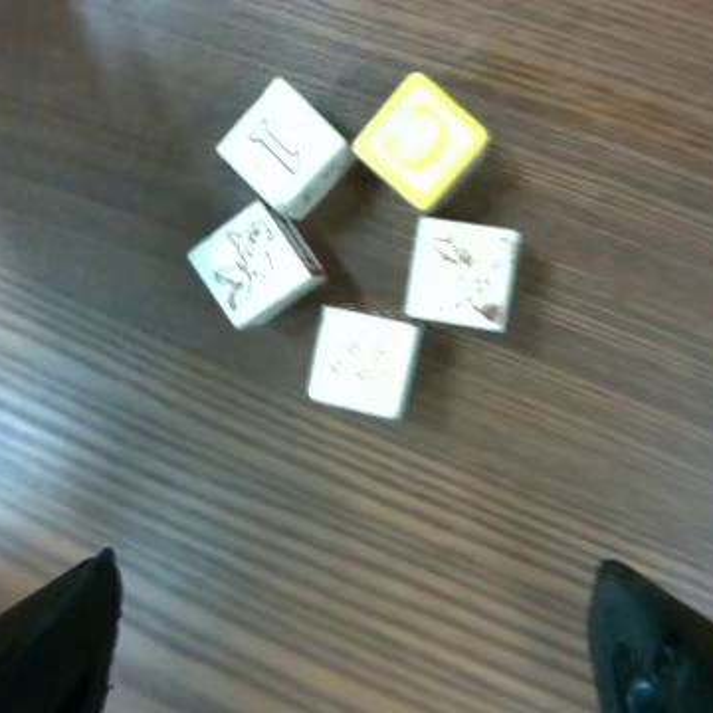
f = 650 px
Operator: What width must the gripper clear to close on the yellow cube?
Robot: 3.2 cm.
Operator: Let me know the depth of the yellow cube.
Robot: 18.9 cm.
